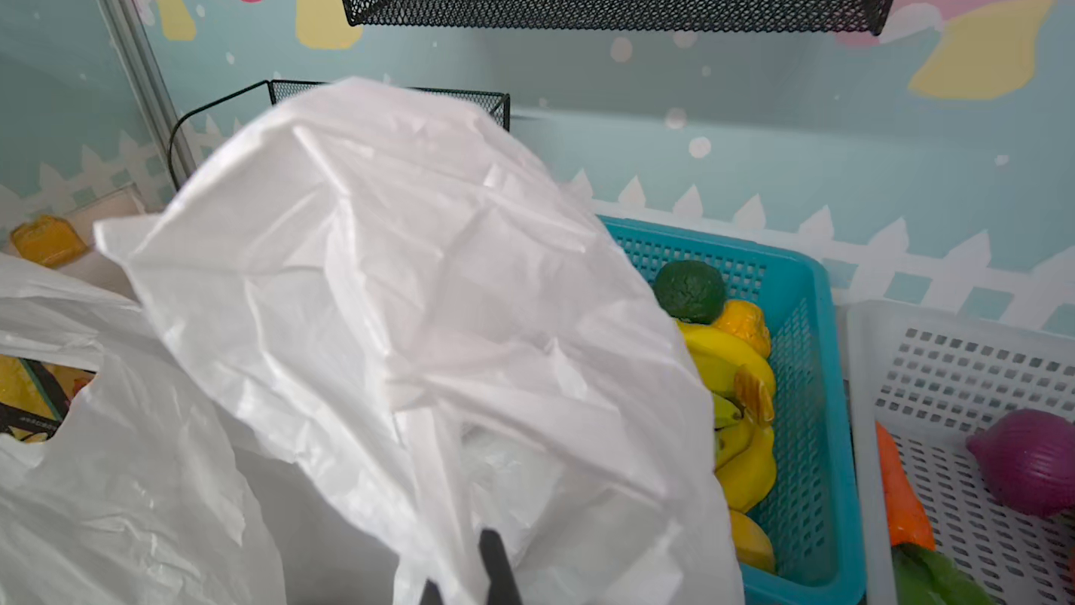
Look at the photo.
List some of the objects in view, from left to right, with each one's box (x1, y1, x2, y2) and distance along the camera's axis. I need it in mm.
green avocado: [653, 260, 726, 325]; 496 mm
yellow banana: [677, 322, 776, 425]; 437 mm
yellow banana: [714, 420, 756, 468]; 399 mm
yellow banana: [716, 426, 777, 513]; 384 mm
yellow banana: [731, 510, 775, 573]; 338 mm
orange carrot: [876, 423, 936, 550]; 362 mm

